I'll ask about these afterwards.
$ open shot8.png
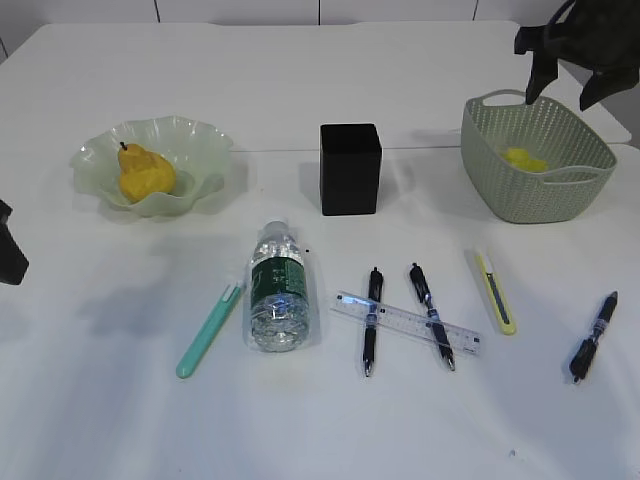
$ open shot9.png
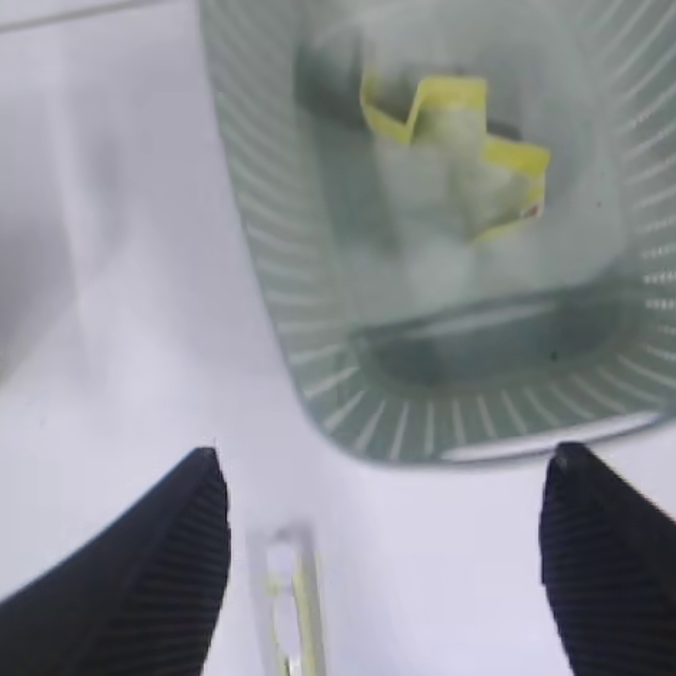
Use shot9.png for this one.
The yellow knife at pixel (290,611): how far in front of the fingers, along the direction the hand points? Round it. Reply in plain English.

5 inches along the approach axis.

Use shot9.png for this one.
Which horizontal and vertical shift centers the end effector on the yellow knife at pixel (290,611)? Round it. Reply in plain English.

Translate 1 inch to the left and 6 inches down.

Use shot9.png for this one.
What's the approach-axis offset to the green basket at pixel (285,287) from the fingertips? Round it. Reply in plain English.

6 inches along the approach axis.

